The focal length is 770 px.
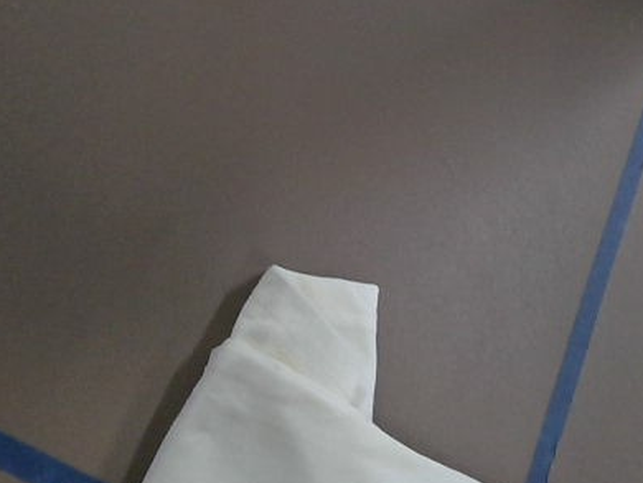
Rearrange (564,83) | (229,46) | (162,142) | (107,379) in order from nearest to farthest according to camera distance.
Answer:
(107,379), (162,142), (229,46), (564,83)

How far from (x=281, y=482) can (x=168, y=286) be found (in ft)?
0.258

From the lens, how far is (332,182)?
0.306 metres

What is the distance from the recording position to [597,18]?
0.384 m

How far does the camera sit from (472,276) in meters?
0.315

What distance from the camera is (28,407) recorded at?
246 millimetres

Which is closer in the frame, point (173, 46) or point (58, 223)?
point (58, 223)

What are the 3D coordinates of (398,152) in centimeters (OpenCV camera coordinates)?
(3.2, -3.7, 32.1)

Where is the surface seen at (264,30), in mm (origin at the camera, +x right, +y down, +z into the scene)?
(-23, -85, 317)

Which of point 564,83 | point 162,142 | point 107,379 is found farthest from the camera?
point 564,83

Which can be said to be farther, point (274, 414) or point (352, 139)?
point (352, 139)

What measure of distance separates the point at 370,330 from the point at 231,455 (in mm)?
69

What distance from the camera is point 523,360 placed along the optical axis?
31.0cm

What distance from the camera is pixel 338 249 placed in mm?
296

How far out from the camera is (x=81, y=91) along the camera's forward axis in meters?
0.284

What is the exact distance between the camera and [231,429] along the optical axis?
259mm

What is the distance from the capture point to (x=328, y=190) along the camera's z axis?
304mm

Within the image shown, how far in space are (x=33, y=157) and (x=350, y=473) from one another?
0.155 m

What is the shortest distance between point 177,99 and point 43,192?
6.1cm

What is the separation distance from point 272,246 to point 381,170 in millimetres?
59

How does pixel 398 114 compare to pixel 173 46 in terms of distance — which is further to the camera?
pixel 398 114

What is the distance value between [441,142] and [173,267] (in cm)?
12.8

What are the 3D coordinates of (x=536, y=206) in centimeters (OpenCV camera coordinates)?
(9.5, -1.5, 33.7)
